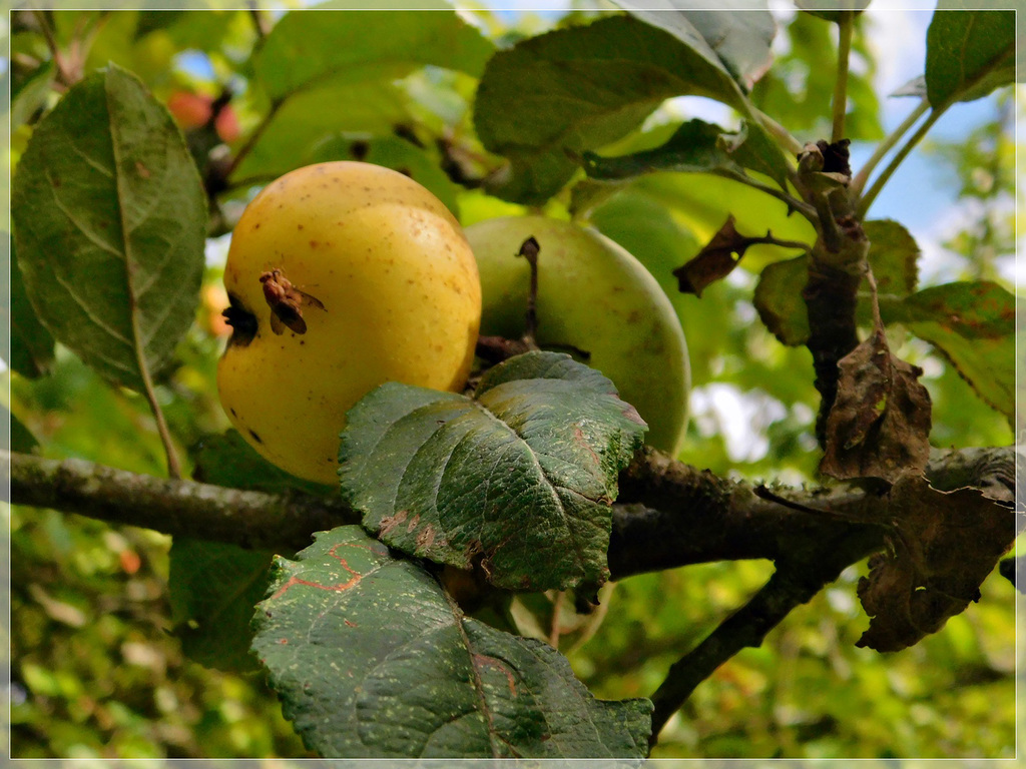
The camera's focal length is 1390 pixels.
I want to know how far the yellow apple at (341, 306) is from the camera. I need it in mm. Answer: I'd say 300 mm.
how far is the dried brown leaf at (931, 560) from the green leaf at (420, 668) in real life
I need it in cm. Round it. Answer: roughly 11 cm
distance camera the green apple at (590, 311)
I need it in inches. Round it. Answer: Its depth is about 13 in.
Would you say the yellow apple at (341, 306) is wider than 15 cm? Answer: No
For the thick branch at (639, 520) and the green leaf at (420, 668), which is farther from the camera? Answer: The thick branch is further away.
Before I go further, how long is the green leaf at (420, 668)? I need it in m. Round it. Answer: Estimated 0.07 m.
